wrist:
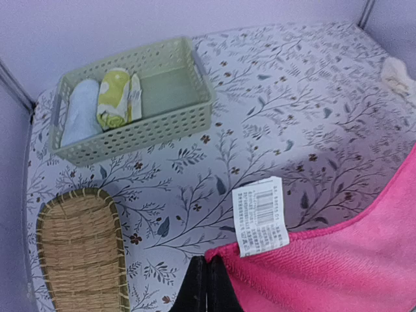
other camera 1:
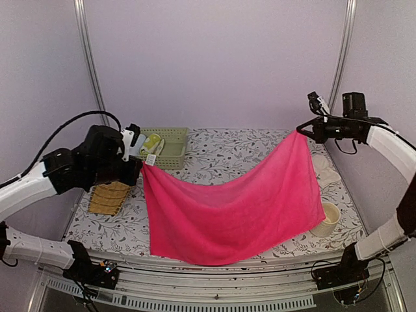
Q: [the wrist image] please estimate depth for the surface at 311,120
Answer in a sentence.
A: Its depth is about 0.41 m.
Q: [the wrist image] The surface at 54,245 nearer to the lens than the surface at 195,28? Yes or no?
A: yes
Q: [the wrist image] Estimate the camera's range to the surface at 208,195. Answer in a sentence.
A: The depth is 0.35 m.
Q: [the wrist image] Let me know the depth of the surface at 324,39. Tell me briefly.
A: Maybe 0.55 m.
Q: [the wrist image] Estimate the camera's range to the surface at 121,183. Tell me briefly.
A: Around 0.36 m.
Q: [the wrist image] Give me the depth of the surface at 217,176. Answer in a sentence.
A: Its depth is about 0.36 m.
